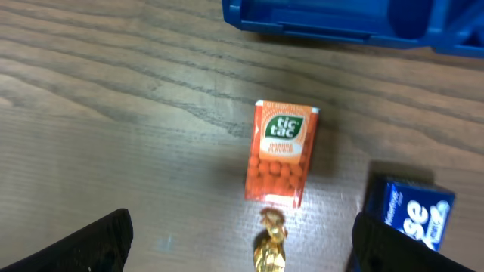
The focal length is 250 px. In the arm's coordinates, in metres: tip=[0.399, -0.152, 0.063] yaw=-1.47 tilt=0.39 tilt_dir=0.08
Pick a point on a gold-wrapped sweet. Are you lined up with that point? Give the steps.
Gold-wrapped sweet: pixel (269, 255)
Where the gripper would land: (242, 185)
Gap right in the image ≈ 0.018 m
Gap up in the image ≈ -0.047 m
Image right, in the arm's axes = (cos(yaw), sin(yaw)) = (cos(-1.47), sin(-1.47)) = (0.101, -0.995)
Image up, in the arm's axes = (-sin(yaw), cos(yaw)) = (0.995, 0.101)
Move = gap right × image right + gap up × image up = 0.018 × (0.101, -0.995) + (-0.047) × (0.995, 0.101) = (-0.045, -0.023) m
Target = tip + move = (0.399, -0.152) + (-0.045, -0.023) = (0.354, -0.175) m
Length of the move = √((-0.045)² + (-0.023)²) = 0.051 m
Lined up (within 0.02 m)? 0.051 ≥ 0.02, so no
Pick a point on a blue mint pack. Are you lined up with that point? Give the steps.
Blue mint pack: pixel (411, 204)
Where the gripper would land: (242, 185)
Gap right in the image ≈ 0.095 m
Gap up in the image ≈ -0.005 m
Image right, in the arm's axes = (cos(yaw), sin(yaw)) = (cos(-1.47), sin(-1.47)) = (0.101, -0.995)
Image up, in the arm's axes = (-sin(yaw), cos(yaw)) = (0.995, 0.101)
Move = gap right × image right + gap up × image up = 0.095 × (0.101, -0.995) + (-0.005) × (0.995, 0.101) = (0.005, -0.095) m
Target = tip + move = (0.399, -0.152) + (0.005, -0.095) = (0.404, -0.247) m
Length of the move = √(0.005² + (-0.095)²) = 0.095 m
Lined up (within 0.02 m)? 0.095 ≥ 0.02, so no
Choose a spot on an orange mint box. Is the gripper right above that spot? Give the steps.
Orange mint box: pixel (284, 121)
Where the gripper would land: (242, 185)
Gap right in the image ≈ 0.025 m
Gap up in the image ≈ 0.042 m
Image right, in the arm's axes = (cos(yaw), sin(yaw)) = (cos(-1.47), sin(-1.47)) = (0.101, -0.995)
Image up, in the arm's axes = (-sin(yaw), cos(yaw)) = (0.995, 0.101)
Move = gap right × image right + gap up × image up = 0.025 × (0.101, -0.995) + 0.042 × (0.995, 0.101) = (0.044, -0.021) m
Target = tip + move = (0.399, -0.152) + (0.044, -0.021) = (0.443, -0.173) m
Length of the move = √(0.044² + (-0.021)²) = 0.049 m
Lined up (within 0.02 m)? 0.049 ≥ 0.02, so no
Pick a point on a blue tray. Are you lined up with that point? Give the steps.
Blue tray: pixel (394, 23)
Where the gripper would land: (242, 185)
Gap right in the image ≈ 0.082 m
Gap up in the image ≈ 0.094 m
Image right, in the arm's axes = (cos(yaw), sin(yaw)) = (cos(-1.47), sin(-1.47)) = (0.101, -0.995)
Image up, in the arm's axes = (-sin(yaw), cos(yaw)) = (0.995, 0.101)
Move = gap right × image right + gap up × image up = 0.082 × (0.101, -0.995) + 0.094 × (0.995, 0.101) = (0.102, -0.072) m
Target = tip + move = (0.399, -0.152) + (0.102, -0.072) = (0.501, -0.224) m
Length of the move = √(0.102² + (-0.072)²) = 0.125 m
Lined up (within 0.02 m)? 0.125 ≥ 0.02, so no
